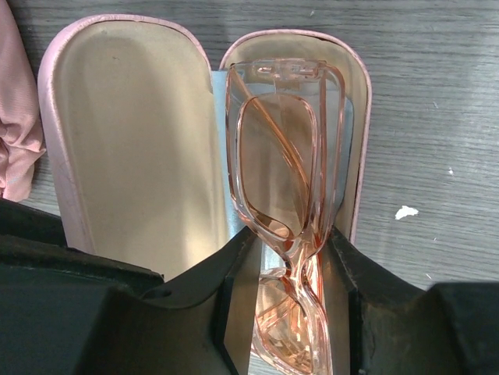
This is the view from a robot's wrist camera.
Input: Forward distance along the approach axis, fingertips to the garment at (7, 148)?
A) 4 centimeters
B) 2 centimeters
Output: A
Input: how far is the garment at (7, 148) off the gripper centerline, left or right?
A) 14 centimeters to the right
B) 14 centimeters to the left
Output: B
